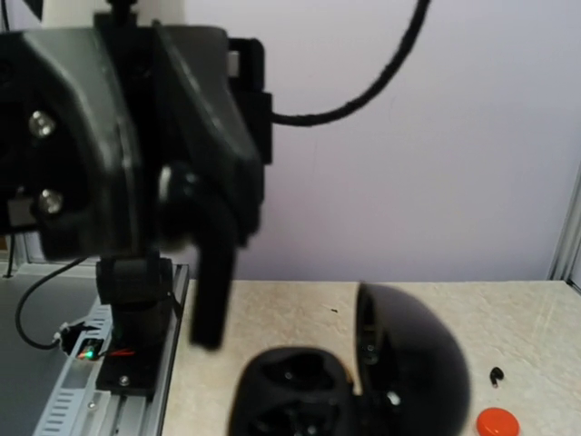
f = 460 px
1. Estimate the distance between the camera and the surface at (186, 282).
74.2 cm.
2. What's the camera depth reading for the surface at (362, 120)?
72.4 cm.
3. camera to the surface at (241, 203) longer than camera to the surface at (393, 147)?
No.
4. Depth to the surface at (527, 167), please.
78.3 cm.
5. What's the distance to the surface at (475, 277) from the camera position?
86.2 cm.
6. Estimate the real-world distance between the surface at (186, 282) and the surface at (60, 120).
65.3 cm.
7. please estimate depth for the surface at (60, 120)
11.0 cm.
8. The surface at (527, 167) is how far from the surface at (241, 203)?
84.5 cm.
